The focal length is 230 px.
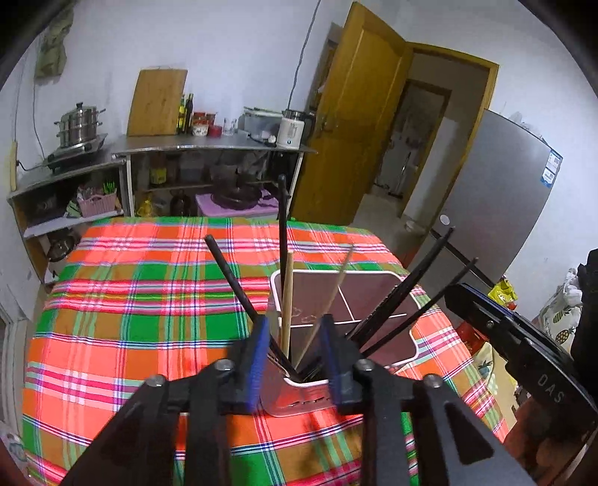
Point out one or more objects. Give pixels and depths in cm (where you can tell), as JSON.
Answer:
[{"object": "white utensil holder", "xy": [410, 342], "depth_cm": 21.5}, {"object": "light wooden chopstick", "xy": [287, 299], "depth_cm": 13.9}, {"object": "thinner pale stick", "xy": [337, 285]}, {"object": "plaid tablecloth", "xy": [150, 299], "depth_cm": 27.9}]

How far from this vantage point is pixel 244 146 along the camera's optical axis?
1.101 metres

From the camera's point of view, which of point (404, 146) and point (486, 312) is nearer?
point (486, 312)

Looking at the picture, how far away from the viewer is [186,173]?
1.288 meters

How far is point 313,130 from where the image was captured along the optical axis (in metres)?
1.318

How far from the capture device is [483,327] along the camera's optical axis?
10.4 centimetres

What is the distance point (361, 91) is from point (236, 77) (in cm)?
88.7

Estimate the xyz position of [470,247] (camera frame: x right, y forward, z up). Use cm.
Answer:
(88.2, 91.7, 7.0)

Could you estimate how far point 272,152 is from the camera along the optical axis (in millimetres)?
1534

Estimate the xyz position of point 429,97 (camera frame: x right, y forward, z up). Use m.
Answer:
(1.915, 2.243, 2.364)

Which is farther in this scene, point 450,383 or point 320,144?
point 320,144

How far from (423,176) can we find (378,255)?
8.904ft

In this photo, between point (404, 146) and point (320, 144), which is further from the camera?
point (404, 146)

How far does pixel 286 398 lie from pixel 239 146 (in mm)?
1197

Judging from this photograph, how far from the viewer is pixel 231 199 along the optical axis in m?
1.314

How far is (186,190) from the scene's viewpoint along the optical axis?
136.2 centimetres

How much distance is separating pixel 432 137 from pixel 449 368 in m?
3.017

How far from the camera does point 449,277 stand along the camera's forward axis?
1.032 metres
